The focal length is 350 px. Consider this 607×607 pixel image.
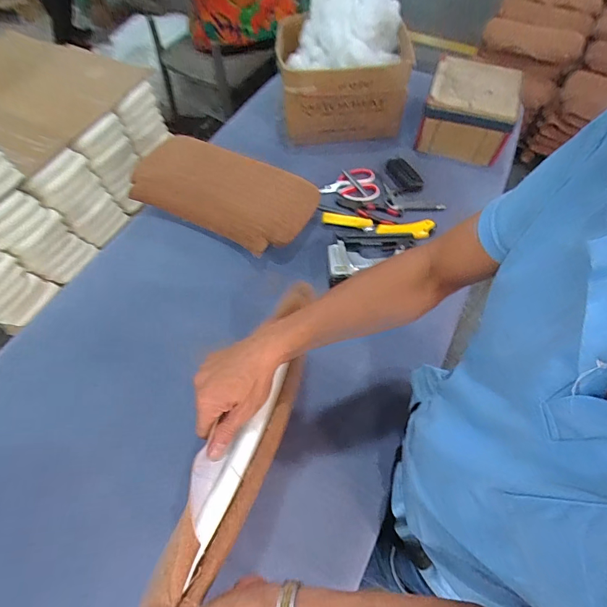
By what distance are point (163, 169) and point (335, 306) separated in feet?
2.143

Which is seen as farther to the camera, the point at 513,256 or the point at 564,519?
the point at 513,256

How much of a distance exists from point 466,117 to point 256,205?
1.699ft

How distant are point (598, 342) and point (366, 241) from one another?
0.586 m

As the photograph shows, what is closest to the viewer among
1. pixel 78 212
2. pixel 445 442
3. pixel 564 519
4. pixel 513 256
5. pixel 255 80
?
pixel 564 519

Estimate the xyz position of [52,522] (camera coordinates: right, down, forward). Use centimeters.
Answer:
(-40.4, 35.2, 56.3)

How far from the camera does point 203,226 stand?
806mm

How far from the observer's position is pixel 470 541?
308mm

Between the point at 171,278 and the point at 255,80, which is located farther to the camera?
the point at 255,80

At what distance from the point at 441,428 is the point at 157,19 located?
2.610m

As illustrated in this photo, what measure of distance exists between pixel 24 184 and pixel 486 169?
1.468 m

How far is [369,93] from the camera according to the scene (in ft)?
2.531

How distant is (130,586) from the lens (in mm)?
496

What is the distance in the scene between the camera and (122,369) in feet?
2.261

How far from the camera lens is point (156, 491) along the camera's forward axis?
0.566 meters

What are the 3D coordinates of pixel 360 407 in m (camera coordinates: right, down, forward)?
(0.103, 0.186, 0.629)

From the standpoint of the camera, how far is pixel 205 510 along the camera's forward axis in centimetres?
34.5

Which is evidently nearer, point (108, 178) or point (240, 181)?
point (240, 181)

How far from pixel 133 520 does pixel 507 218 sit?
656 mm

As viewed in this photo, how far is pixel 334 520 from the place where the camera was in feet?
1.817

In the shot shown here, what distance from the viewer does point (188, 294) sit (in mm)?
723

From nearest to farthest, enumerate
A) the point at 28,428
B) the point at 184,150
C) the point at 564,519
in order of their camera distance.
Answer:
the point at 564,519
the point at 28,428
the point at 184,150

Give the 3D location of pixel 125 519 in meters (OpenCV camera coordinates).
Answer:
(-0.281, 0.341, 0.552)
